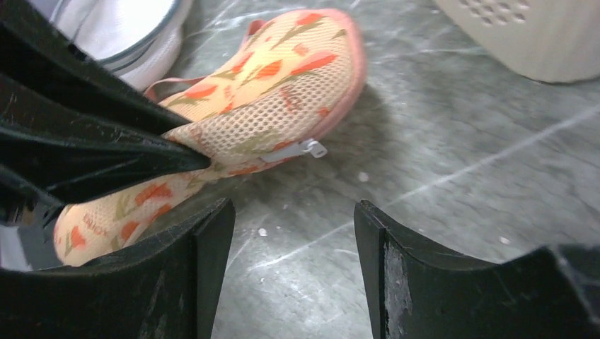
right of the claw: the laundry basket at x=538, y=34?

Yep.

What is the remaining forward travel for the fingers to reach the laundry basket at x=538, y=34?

7.2 centimeters.

